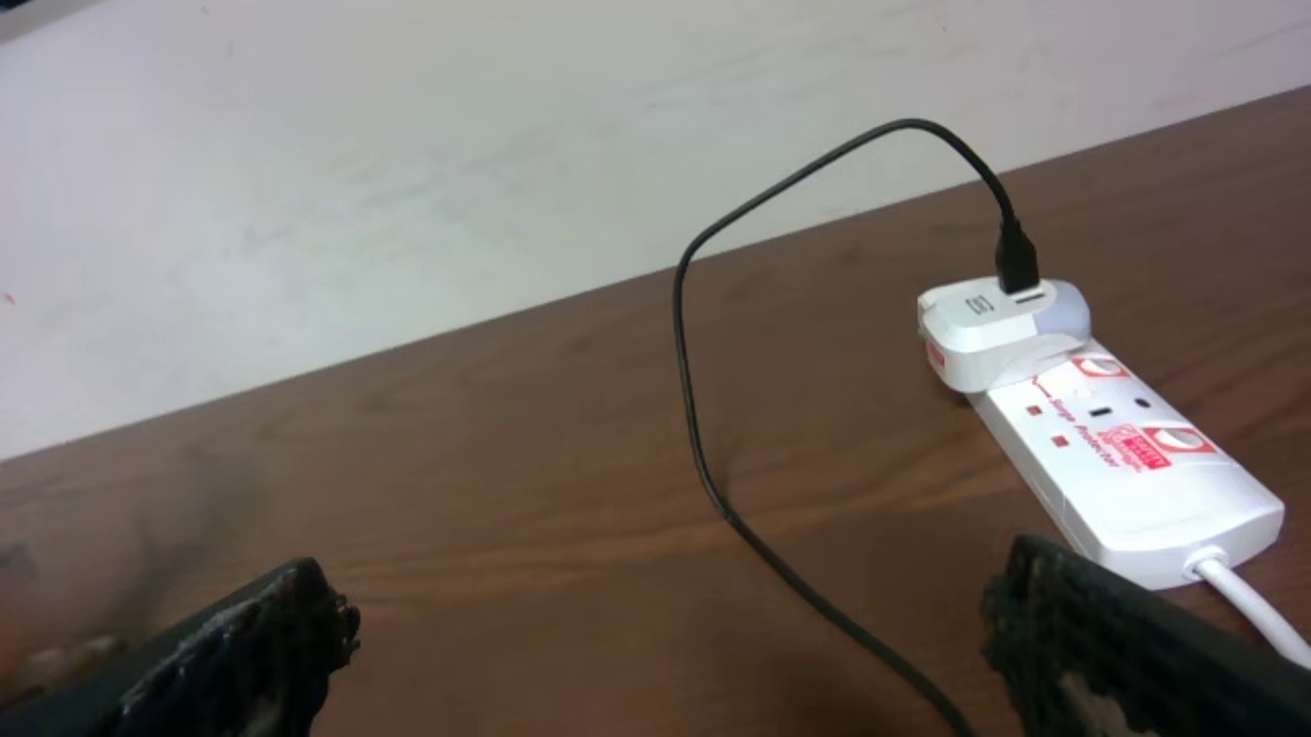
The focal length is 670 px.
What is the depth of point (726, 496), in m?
0.345
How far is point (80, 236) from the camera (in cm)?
60.9
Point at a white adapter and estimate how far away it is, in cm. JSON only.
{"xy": [998, 336], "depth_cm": 30.1}
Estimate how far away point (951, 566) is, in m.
0.269
